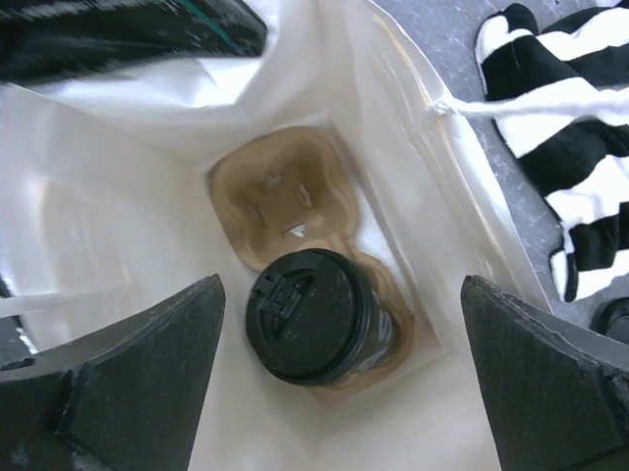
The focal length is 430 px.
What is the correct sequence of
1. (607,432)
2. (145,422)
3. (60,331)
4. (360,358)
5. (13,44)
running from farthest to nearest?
1. (60,331)
2. (360,358)
3. (13,44)
4. (145,422)
5. (607,432)

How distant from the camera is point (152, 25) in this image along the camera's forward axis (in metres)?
0.124

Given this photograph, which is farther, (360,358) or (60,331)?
(60,331)

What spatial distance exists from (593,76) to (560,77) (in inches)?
2.16

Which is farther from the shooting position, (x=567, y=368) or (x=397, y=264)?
(x=397, y=264)

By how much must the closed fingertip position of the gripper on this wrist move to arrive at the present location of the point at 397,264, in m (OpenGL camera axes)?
(0.064, -0.008, -0.223)

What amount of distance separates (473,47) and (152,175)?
0.362 metres

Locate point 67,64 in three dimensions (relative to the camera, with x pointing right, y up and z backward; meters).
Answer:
(-0.070, 0.049, -0.125)

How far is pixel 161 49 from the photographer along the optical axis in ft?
0.428

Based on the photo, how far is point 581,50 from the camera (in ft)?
1.390

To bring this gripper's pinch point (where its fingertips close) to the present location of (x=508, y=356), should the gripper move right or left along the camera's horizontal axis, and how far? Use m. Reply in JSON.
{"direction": "right", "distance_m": 0.039}

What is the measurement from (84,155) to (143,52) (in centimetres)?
26.9

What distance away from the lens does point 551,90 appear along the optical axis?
40.4 cm

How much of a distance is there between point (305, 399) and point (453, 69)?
1.222ft

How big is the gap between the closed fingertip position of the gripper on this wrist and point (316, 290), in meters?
0.121

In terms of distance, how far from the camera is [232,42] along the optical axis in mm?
135

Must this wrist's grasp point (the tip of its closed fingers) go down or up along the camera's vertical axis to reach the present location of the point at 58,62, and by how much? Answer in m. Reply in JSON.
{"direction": "up", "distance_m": 0.066}

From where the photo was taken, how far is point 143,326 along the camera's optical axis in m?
0.100

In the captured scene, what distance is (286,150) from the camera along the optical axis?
1.187ft

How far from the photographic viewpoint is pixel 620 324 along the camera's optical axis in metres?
0.442

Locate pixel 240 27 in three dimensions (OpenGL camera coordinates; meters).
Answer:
(-0.023, 0.064, -0.132)

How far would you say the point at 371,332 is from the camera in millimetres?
268

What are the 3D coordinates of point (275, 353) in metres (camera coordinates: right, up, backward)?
(-0.024, -0.075, -0.271)

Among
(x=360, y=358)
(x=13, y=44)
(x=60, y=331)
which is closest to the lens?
(x=13, y=44)

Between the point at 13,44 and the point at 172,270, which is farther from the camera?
the point at 172,270

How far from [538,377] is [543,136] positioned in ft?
1.329

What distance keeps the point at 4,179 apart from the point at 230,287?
19.3cm
